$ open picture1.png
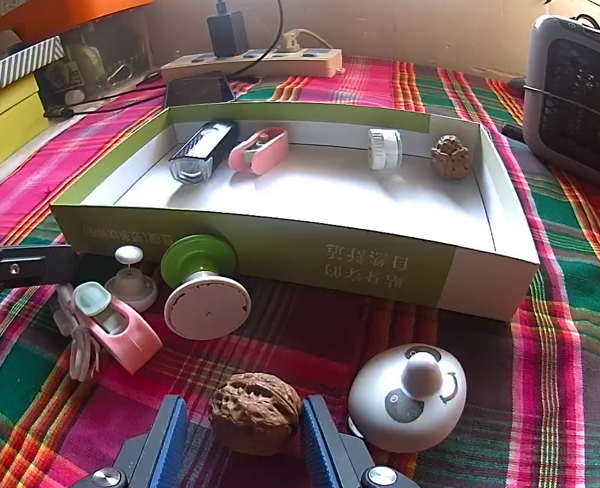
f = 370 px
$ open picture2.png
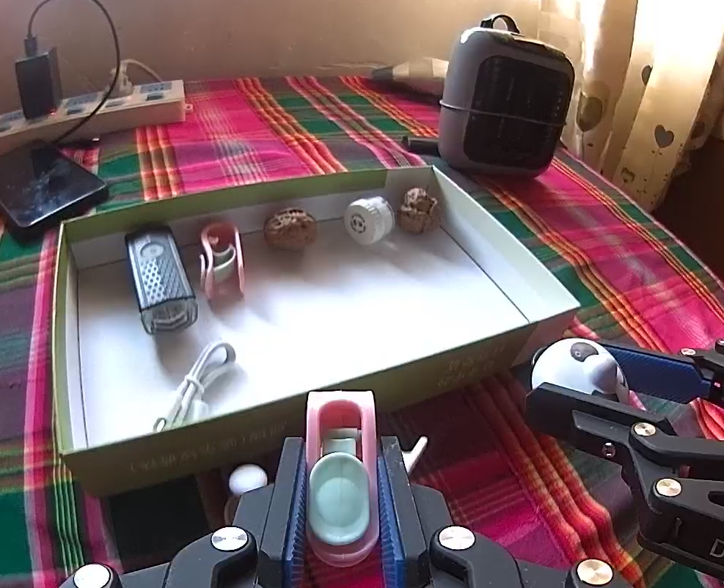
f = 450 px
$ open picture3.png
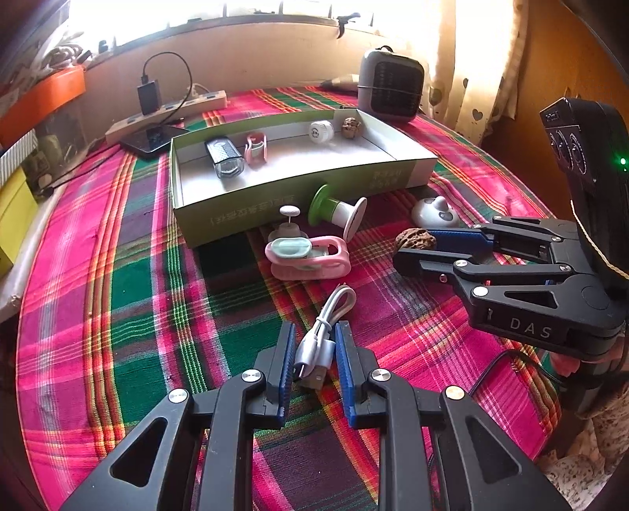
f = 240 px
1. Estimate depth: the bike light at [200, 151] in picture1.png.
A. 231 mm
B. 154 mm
A. 231 mm
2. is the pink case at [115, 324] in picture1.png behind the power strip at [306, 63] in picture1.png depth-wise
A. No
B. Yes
A. No
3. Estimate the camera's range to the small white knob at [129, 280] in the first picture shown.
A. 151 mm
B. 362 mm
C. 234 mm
A. 151 mm
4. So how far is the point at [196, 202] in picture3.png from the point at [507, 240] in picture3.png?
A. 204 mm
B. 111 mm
A. 204 mm
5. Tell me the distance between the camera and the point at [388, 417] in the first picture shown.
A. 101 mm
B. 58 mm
A. 101 mm
